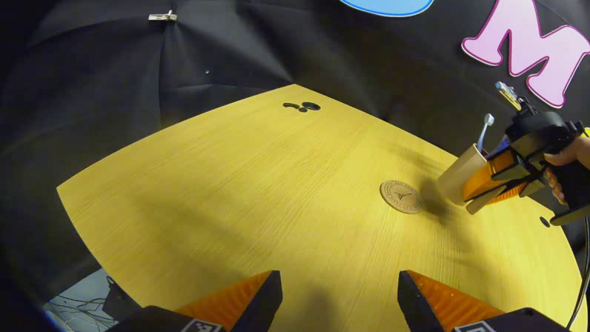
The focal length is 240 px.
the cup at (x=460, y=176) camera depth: 30.6 cm.
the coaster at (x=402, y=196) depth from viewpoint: 39.3 cm.
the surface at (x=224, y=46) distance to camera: 63.2 cm.
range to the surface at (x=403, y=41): 49.1 cm.
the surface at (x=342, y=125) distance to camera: 58.6 cm.
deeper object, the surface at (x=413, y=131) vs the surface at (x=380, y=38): The surface at (x=413, y=131).
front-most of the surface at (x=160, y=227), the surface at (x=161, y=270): The surface at (x=161, y=270).
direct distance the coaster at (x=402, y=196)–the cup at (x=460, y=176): 11.7 cm.
